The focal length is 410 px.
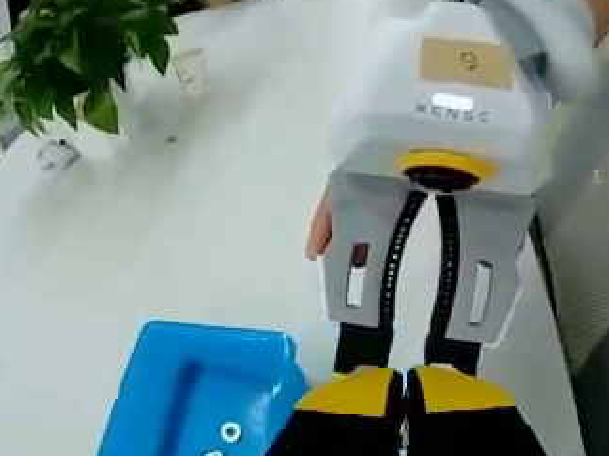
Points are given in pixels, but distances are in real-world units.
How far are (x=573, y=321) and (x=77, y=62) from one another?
59.3cm

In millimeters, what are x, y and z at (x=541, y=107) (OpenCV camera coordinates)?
(67, -34, 98)

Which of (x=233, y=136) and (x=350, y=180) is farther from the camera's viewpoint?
(x=233, y=136)

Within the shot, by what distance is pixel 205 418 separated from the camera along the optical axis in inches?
10.65

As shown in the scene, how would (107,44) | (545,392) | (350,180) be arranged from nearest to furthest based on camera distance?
(350,180) → (545,392) → (107,44)

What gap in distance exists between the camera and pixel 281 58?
0.80 metres

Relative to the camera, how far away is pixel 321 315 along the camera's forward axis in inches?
12.53

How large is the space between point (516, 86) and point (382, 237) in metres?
0.09

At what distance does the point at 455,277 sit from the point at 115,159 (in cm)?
62.2

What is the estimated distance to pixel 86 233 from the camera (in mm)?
487

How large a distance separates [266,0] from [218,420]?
1.51 metres

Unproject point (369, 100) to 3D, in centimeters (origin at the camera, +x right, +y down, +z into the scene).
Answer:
(1.6, -3.4, 10.2)

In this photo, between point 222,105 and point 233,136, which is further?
point 222,105

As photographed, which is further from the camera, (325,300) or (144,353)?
(144,353)

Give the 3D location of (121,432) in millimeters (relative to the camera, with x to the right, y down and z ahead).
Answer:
(-133, 139, 231)

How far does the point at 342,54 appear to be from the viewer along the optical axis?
28.86 inches

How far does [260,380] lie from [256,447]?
2.07 inches

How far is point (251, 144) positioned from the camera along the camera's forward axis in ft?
1.79

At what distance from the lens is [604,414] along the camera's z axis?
210 millimetres

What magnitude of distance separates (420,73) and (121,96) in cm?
56.2

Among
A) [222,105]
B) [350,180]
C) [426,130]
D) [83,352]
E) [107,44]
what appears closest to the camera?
[426,130]

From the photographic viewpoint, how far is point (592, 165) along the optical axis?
269mm

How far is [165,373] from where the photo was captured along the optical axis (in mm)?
289
